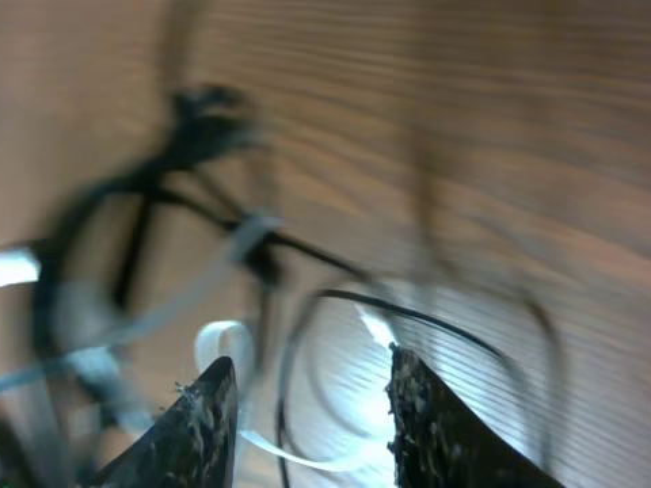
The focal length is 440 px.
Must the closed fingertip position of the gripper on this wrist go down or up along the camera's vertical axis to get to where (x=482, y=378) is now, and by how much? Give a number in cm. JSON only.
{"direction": "down", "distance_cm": 3.2}

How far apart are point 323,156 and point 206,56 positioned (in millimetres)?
139

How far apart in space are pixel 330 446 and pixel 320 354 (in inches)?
2.18

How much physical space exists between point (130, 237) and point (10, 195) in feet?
0.876

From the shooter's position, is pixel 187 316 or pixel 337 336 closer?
pixel 337 336

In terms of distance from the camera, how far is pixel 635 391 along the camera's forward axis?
0.188 metres

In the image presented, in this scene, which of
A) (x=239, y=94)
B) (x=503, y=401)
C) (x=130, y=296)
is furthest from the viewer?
(x=130, y=296)

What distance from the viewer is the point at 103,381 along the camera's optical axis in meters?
0.403

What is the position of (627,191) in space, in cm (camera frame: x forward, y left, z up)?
(19.0, -12.6, 2.2)

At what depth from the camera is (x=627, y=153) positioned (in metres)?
0.190

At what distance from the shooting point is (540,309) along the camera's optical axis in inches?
8.14

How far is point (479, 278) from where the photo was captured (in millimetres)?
221

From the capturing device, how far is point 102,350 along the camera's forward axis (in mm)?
405

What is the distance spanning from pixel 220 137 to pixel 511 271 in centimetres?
21.8

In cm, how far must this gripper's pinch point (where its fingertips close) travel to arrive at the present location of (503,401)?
15.6

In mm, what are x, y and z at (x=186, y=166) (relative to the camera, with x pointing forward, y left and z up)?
(341, 110, 61)

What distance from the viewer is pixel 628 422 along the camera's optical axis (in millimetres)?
188

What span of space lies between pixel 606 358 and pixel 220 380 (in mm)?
176

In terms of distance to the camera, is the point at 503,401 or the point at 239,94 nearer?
the point at 503,401

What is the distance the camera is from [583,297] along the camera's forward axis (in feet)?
0.648

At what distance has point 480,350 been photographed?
22.1 centimetres

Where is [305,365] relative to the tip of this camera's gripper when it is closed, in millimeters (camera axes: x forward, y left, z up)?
(182, 7, -42)

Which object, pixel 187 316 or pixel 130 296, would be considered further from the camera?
pixel 130 296

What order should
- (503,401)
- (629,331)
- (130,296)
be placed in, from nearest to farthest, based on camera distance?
(629,331)
(503,401)
(130,296)

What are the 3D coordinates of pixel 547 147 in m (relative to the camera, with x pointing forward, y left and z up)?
(0.206, -0.101, 0.044)

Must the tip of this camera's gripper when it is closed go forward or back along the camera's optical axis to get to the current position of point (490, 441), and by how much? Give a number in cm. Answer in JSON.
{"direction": "back", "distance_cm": 2.9}

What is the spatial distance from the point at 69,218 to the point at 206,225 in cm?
20.9
